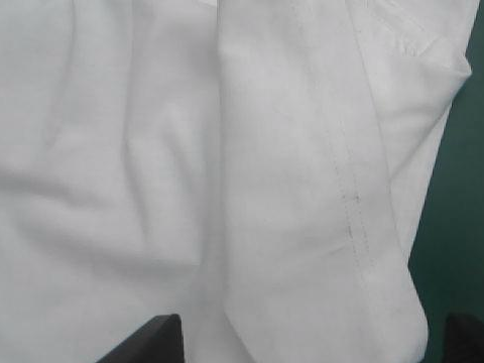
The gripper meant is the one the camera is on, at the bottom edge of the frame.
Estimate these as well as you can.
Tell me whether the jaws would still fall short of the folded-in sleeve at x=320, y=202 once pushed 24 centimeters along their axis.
no
